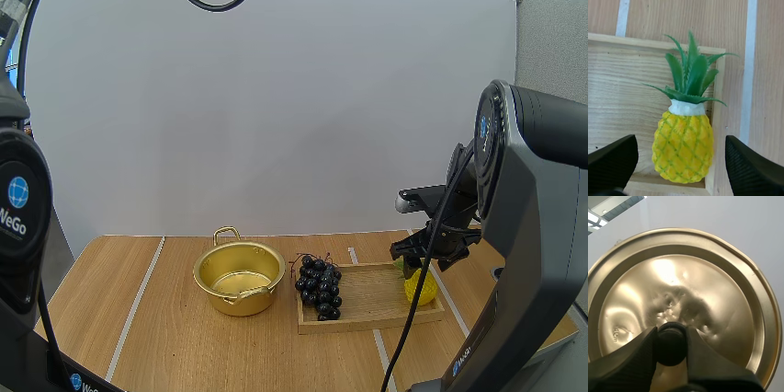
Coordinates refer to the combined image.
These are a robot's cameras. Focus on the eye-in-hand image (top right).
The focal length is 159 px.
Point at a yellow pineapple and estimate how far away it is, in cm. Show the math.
Location: (684, 149)
Opposite edges: (664, 179), (697, 48)
Size in pixels = √((697 - 664)² + (179 - 48)²) = 135 px
True size ≈ 11.5 cm
Distance from the camera = focal length × true size / size in pixels = 159 × 11.5 / 135 = 13.5 cm
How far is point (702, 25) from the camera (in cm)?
20.0
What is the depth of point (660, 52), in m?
0.185
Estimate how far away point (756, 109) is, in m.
0.196
